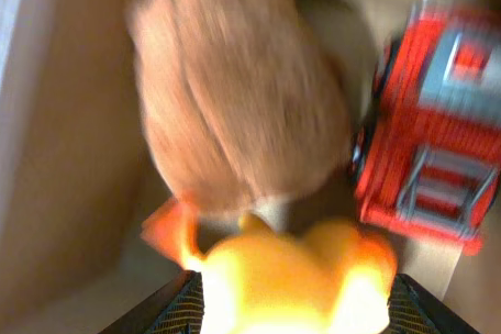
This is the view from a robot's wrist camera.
> I need the distance between the fingertips and the brown plush toy at pixel x=245, y=117. In centimetres, please.
6.0 cm
